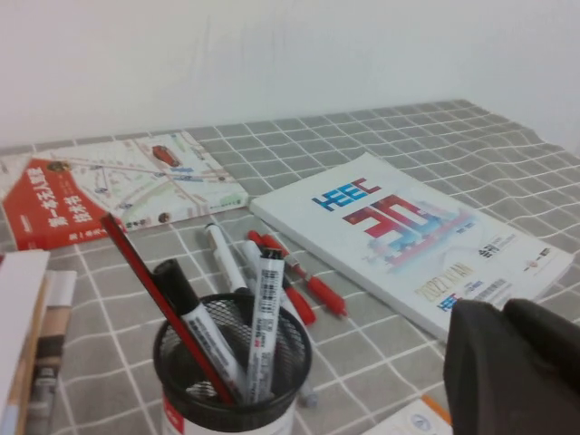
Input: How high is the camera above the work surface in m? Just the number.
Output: 0.329
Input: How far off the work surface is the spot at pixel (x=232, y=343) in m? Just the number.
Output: 0.067
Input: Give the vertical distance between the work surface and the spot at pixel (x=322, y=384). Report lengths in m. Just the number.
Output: 0.000
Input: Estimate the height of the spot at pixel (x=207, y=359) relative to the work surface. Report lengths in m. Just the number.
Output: 0.080
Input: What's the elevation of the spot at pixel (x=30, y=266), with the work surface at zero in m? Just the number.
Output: 0.019
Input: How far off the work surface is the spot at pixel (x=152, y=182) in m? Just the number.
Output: 0.016
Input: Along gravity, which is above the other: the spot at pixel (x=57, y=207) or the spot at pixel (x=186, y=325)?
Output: spot at pixel (x=186, y=325)
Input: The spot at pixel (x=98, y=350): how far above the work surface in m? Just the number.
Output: 0.000
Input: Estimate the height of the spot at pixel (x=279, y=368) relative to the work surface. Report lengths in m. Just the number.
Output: 0.072
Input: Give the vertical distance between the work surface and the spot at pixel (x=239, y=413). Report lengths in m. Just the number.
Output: 0.090
